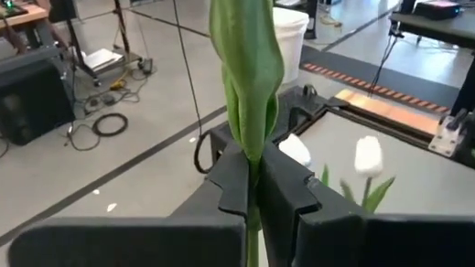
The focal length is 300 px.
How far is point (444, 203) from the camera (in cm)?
61.5
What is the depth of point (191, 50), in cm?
346.2
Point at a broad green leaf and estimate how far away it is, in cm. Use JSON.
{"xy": [376, 197], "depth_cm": 33.4}
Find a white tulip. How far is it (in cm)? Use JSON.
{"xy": [368, 149], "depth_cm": 33.2}
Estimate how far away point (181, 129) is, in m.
2.236
